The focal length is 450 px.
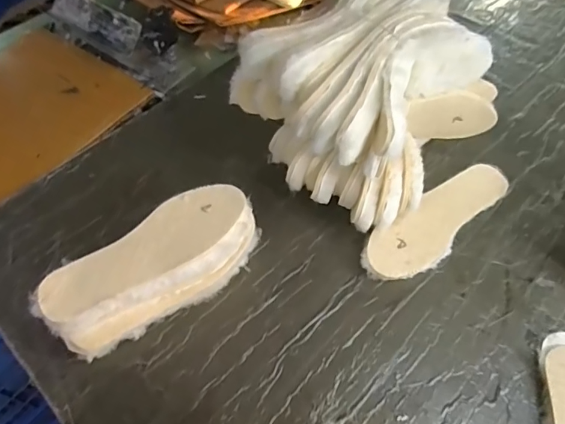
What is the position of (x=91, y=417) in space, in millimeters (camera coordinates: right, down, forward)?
(-214, 230, 500)

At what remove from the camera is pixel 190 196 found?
0.549m

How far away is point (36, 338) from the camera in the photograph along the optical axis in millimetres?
537

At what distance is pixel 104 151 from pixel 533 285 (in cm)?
65.9

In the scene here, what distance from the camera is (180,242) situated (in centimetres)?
52.1

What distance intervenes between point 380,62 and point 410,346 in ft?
1.111

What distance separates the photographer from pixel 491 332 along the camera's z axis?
56.0 centimetres

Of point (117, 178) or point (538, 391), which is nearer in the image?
point (538, 391)

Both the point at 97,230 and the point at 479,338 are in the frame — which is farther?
the point at 97,230

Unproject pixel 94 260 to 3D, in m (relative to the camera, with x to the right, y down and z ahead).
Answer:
(-0.216, 0.056, 0.512)

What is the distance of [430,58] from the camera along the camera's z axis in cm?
51.1

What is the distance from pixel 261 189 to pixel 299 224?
81 mm

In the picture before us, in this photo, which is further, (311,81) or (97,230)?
(97,230)

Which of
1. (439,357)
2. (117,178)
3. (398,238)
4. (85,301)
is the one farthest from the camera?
(117,178)

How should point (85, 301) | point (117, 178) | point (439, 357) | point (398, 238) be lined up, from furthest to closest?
point (117, 178) → point (398, 238) → point (439, 357) → point (85, 301)

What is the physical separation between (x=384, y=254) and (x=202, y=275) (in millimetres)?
242

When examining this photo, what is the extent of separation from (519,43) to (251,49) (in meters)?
0.605

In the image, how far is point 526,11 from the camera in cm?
89.1

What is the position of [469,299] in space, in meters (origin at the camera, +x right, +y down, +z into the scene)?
(0.244, 0.114, 0.584)

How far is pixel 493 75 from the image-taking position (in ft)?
2.601

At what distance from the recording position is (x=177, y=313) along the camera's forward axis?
0.569m

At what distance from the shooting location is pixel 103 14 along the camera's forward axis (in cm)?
81.7

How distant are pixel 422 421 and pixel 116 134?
1.997 ft
